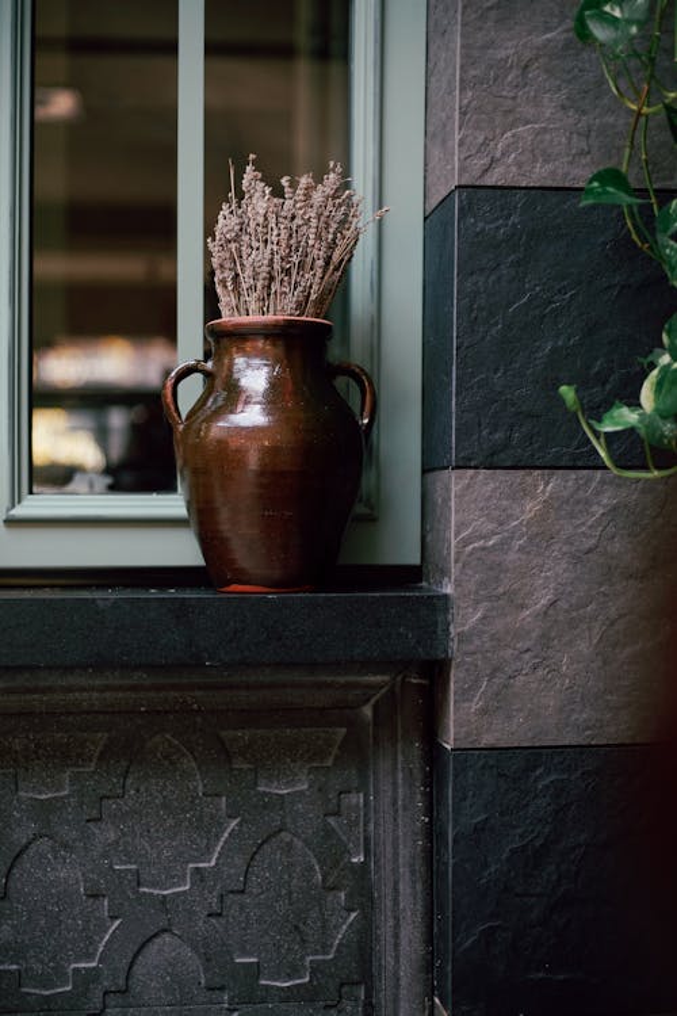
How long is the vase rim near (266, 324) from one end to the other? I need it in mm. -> 140 mm
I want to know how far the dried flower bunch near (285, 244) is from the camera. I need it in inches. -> 67.1 in
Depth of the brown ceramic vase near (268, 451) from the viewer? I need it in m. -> 1.671 m
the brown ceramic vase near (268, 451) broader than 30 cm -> no
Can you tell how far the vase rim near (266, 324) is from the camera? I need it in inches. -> 67.2 in
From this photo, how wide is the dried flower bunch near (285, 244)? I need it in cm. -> 19.1 cm
